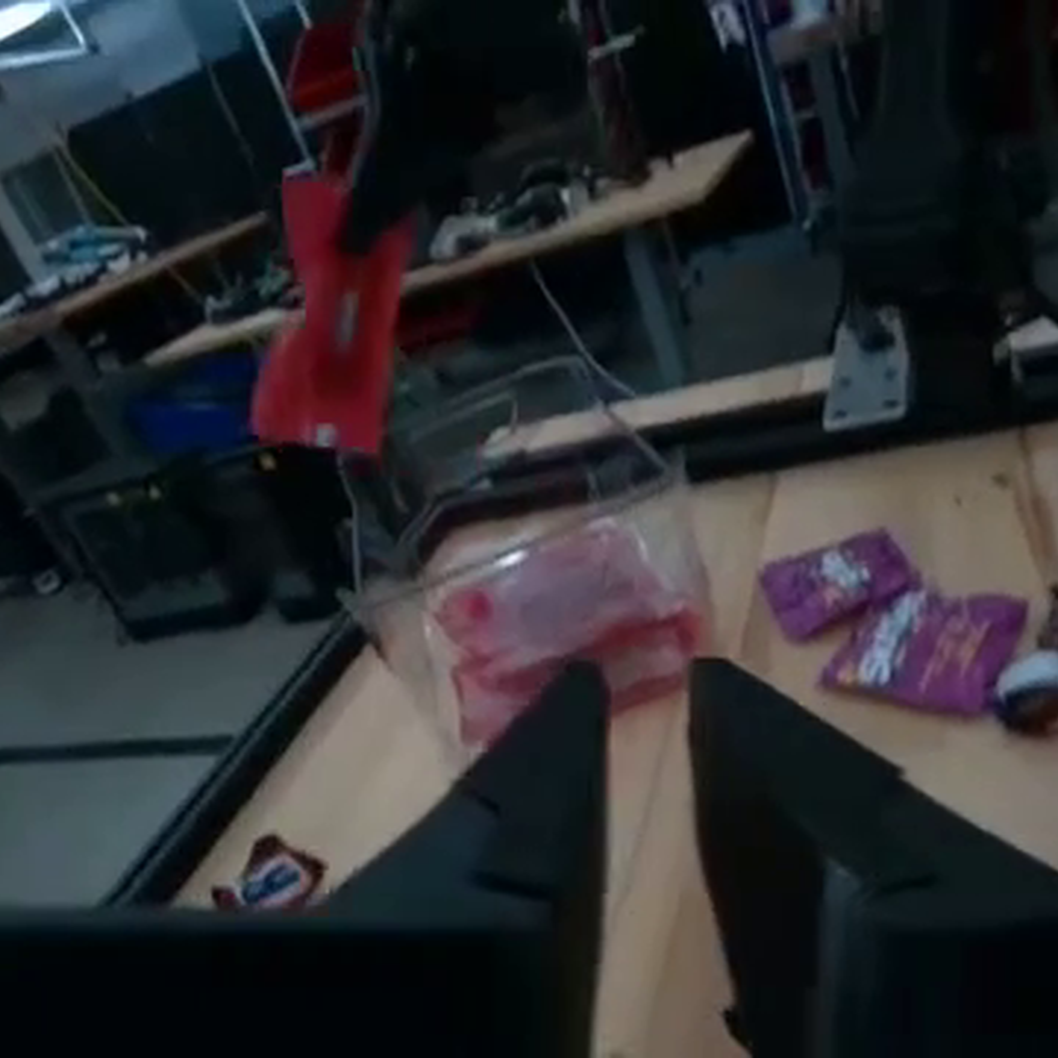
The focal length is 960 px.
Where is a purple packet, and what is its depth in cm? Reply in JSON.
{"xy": [850, 574], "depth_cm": 47.2}
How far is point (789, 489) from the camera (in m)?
0.589
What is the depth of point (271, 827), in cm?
46.6
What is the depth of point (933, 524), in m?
0.496
